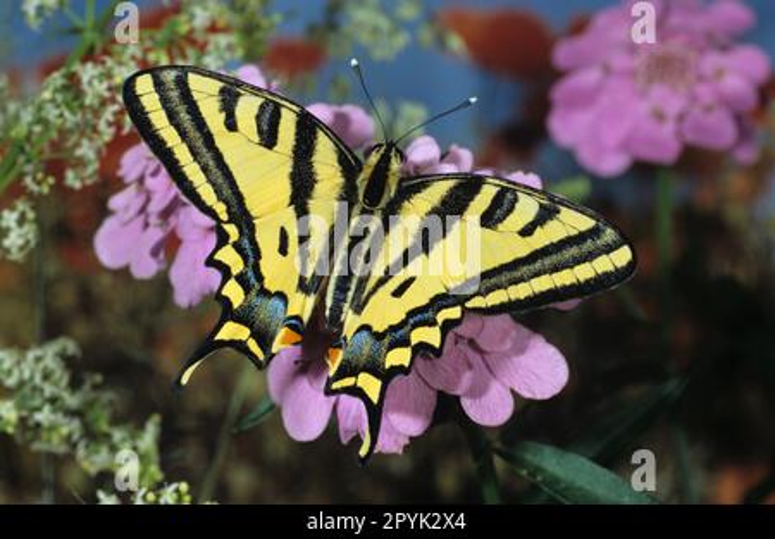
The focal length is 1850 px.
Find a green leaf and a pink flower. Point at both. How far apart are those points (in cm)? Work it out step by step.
Green leaf: at (570, 476), depth ≈ 25.5 cm
Pink flower: at (414, 393), depth ≈ 24.2 cm
Offset in the image plane ≈ 2.5 cm
Depth offset = 25.5 - 24.2 = 1.3 cm
Distance = √(offset in the image plane² + depth offset²) = √(2.5² + 1.3²) = 2.8 cm
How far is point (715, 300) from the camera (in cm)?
33.8
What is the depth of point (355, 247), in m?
0.244
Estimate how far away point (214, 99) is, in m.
0.244
